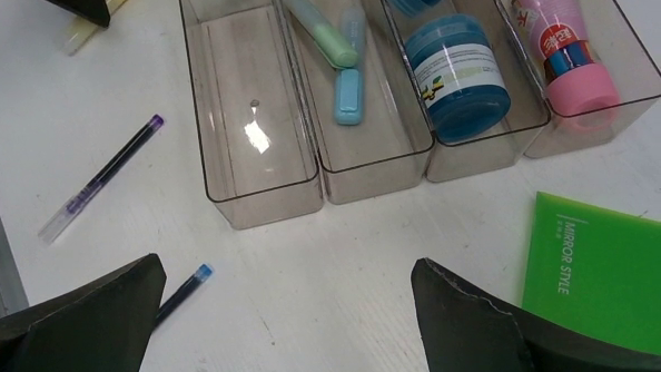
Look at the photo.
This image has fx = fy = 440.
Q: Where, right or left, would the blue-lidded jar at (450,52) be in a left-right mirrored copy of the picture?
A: left
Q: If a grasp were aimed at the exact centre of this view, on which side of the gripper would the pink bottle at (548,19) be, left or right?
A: right
